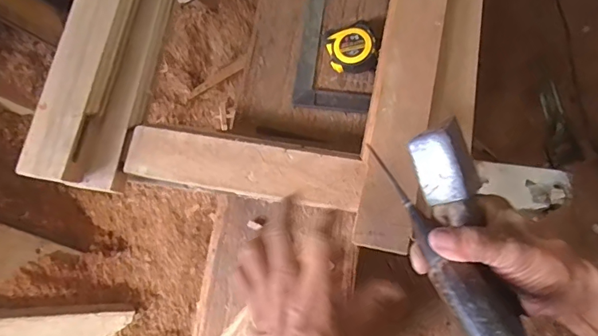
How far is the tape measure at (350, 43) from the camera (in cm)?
64.5
